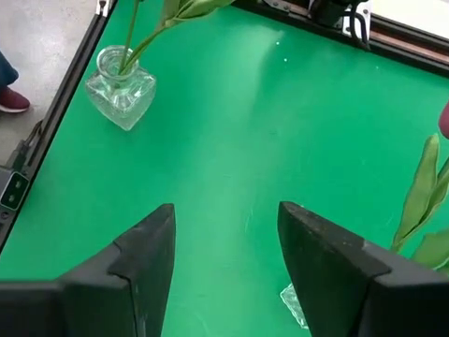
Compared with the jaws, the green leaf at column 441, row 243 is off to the right.
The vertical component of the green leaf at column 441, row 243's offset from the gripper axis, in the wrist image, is 0.078 meters down.
